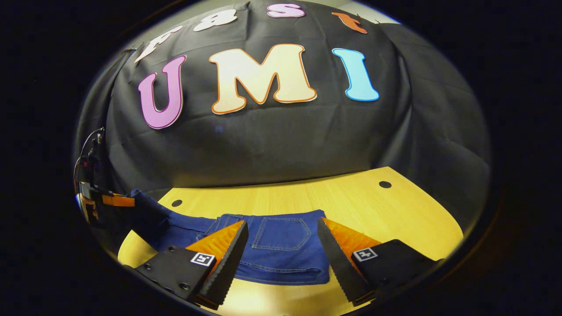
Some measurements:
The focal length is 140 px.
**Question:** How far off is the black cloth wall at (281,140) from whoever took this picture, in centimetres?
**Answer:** I'd estimate 49.7 cm.

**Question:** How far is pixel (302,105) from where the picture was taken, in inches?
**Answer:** That's 17.7 in.

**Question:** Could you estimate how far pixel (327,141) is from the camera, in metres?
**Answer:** The camera is 0.513 m from pixel (327,141).

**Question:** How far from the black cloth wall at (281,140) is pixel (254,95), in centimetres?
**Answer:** About 20.7 cm, straight-line.

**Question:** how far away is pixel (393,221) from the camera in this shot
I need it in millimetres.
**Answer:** Looks like 273 mm.

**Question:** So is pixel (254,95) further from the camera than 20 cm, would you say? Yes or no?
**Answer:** Yes.

